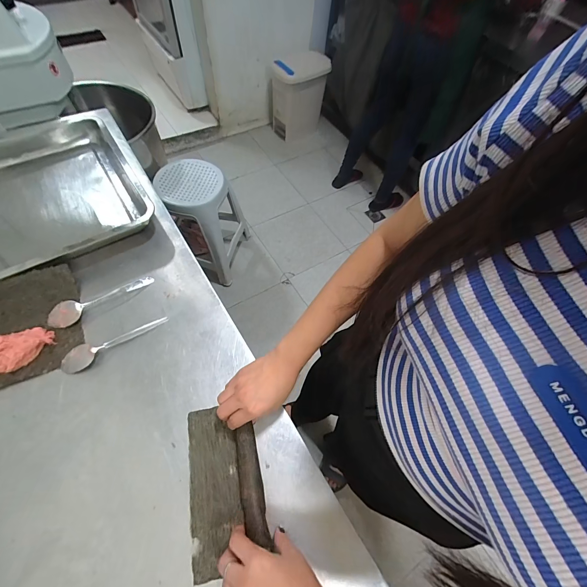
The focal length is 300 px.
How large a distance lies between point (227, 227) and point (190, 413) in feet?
4.312

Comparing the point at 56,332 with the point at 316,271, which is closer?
the point at 56,332

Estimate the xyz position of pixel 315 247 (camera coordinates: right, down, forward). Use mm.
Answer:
(121, -256, 1636)

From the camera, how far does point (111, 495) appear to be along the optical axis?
391mm

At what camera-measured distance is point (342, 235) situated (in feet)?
5.564

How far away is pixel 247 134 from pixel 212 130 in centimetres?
23.7

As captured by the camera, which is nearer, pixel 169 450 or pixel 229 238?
pixel 169 450

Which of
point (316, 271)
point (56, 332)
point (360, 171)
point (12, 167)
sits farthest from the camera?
point (360, 171)

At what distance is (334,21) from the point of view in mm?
1732

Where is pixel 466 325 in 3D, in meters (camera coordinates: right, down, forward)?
(0.096, 0.018, 0.165)

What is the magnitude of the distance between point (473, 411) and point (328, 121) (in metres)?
2.327

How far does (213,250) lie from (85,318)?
2.686 feet

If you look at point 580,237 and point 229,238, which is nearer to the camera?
point 580,237

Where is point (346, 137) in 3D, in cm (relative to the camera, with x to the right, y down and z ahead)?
(39.4, -116.6, 221.2)

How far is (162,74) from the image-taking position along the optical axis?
2.130 m

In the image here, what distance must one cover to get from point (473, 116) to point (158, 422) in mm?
1790

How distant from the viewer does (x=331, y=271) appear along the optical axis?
1571mm

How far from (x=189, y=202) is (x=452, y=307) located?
1139 millimetres

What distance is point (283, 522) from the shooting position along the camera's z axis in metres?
0.390

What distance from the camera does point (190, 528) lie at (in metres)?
0.372

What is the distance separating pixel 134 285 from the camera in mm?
530

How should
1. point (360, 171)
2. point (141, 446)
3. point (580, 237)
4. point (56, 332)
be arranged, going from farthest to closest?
point (360, 171)
point (56, 332)
point (141, 446)
point (580, 237)

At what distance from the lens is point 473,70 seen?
1161 mm
